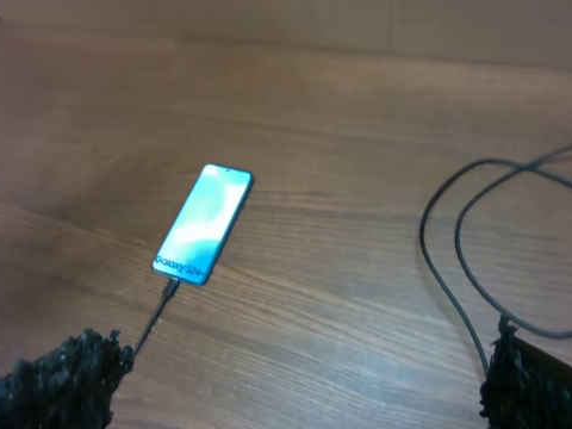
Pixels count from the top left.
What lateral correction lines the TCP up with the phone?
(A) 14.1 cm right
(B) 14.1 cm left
B

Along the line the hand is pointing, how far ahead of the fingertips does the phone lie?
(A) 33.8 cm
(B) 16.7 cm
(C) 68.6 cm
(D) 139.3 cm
A

